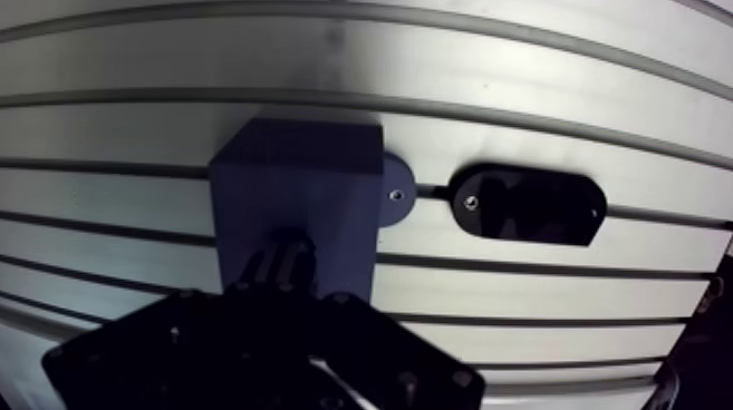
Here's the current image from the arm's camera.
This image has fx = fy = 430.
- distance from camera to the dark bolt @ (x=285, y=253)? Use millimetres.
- Somewhere near 164 millimetres.
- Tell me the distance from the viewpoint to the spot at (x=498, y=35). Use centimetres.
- The depth is 21.2 centimetres.
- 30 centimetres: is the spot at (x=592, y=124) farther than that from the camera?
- No
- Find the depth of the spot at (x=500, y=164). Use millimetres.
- About 240 millimetres from the camera.
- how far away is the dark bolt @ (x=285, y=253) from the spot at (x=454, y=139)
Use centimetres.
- They're about 12.2 centimetres apart.
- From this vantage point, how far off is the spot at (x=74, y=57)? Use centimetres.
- Depth: 21.3 centimetres.
